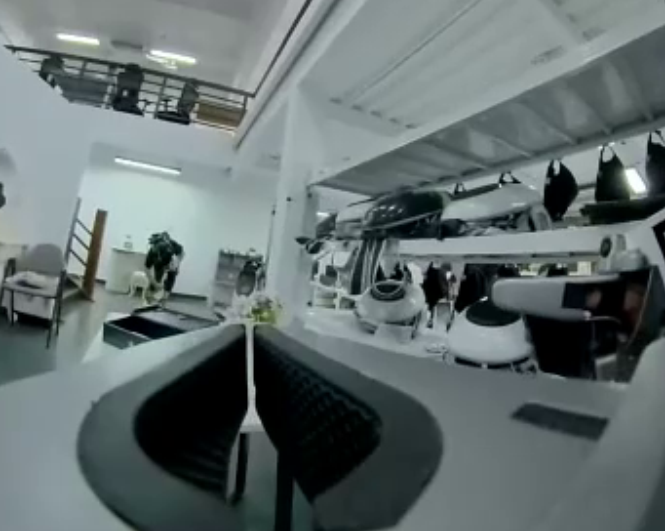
- Is pixel (36, 319) less than 400 centimetres away from where the picture was taken?
- Yes.
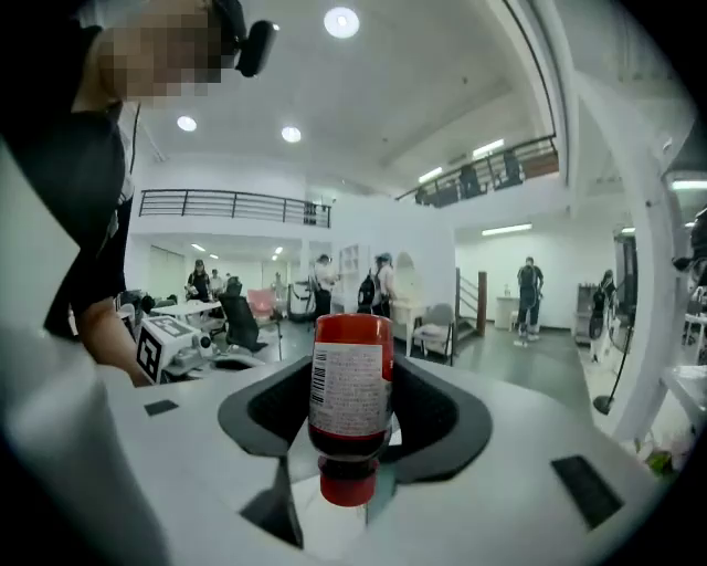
- Is pixel (485, 278) less than 100 centimetres away from where the picture was taken?
- No.
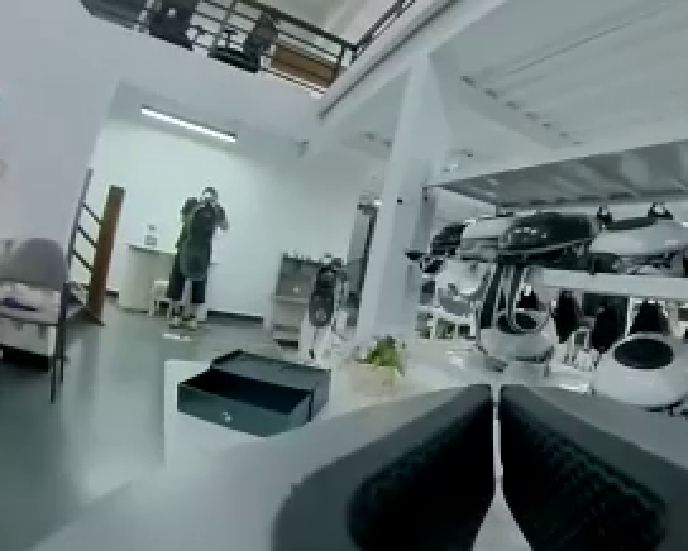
- Is pixel (494, 375) less than 230 centimetres away from where the picture was taken?
- Yes.
